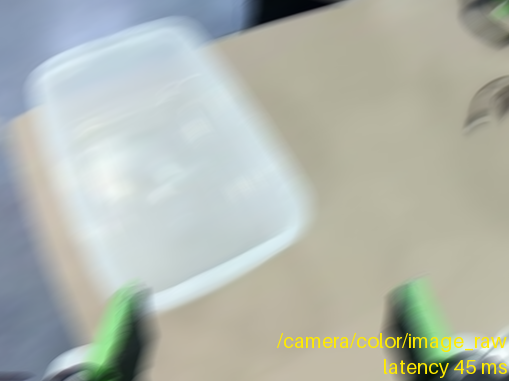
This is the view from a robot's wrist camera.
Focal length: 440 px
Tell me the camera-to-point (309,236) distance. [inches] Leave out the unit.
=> 21.2
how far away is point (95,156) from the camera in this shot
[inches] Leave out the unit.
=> 21.5
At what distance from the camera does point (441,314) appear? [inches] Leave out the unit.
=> 19.7
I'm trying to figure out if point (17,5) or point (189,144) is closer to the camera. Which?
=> point (189,144)
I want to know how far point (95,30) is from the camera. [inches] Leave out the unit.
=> 76.0
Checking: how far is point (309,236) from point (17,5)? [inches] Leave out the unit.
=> 88.0
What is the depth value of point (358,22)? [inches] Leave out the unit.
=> 29.4
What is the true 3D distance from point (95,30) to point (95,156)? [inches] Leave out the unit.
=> 65.2
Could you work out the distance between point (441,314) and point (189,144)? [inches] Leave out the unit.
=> 15.2
